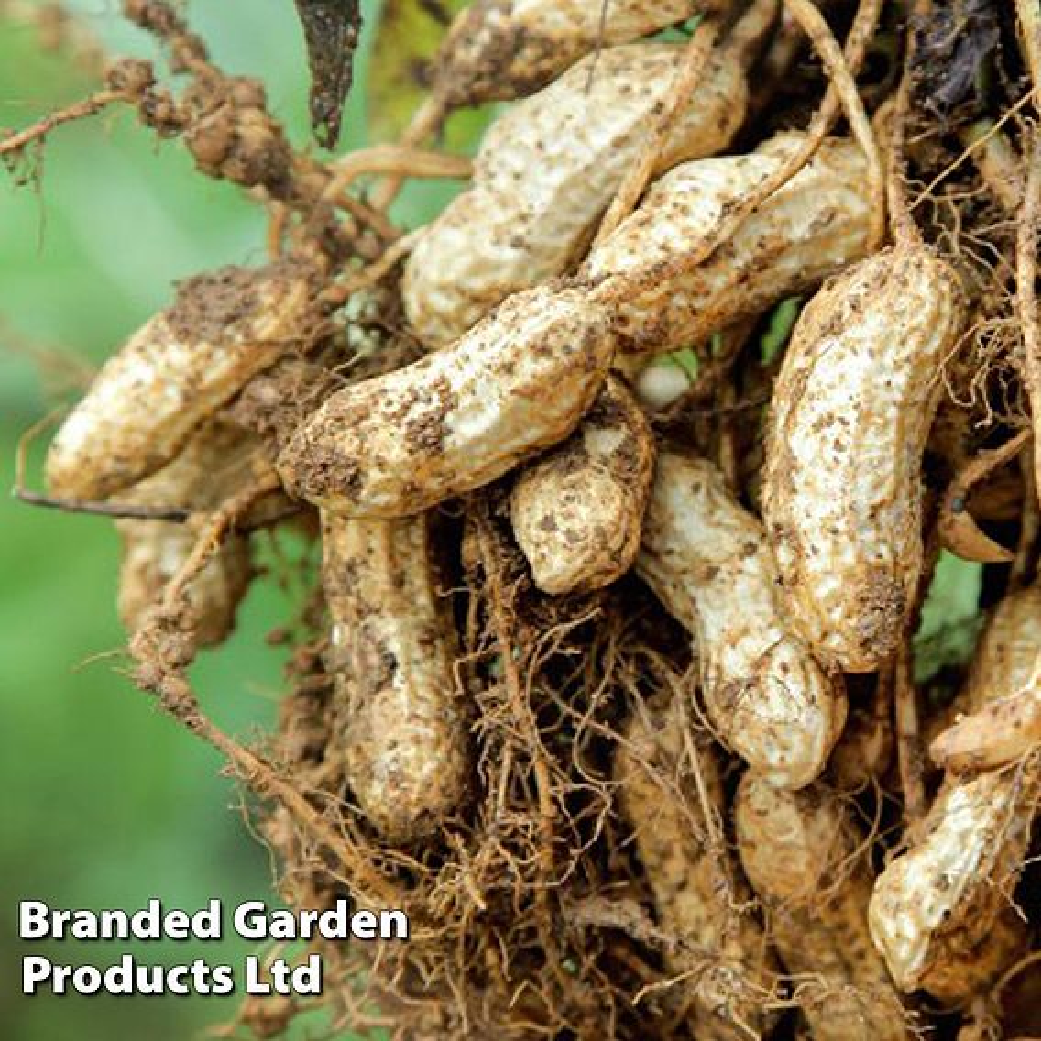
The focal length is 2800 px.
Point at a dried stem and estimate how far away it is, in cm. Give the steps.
Position in the image: (660, 129)
Edges: (594, 246), (715, 22)
Apparent size = √((715 − 594)² + (246 − 22)²) = 255 px
Real size ≈ 2.4 cm
Distance from the camera = focal length × real size ÷ apparent size = 2800 × 2.4 ÷ 255 = 26.4 cm
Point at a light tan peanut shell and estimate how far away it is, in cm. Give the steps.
Position in the image: (858, 451)
Edges: (829, 664), (887, 250)
Apparent size = √((887 − 829)² + (664 − 250)²) = 418 px
Real size ≈ 3.7 cm
Distance from the camera = focal length × real size ÷ apparent size = 2800 × 3.7 ÷ 418 = 24.8 cm
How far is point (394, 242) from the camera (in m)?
0.292
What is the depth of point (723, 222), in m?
0.257
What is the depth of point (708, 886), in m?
0.278
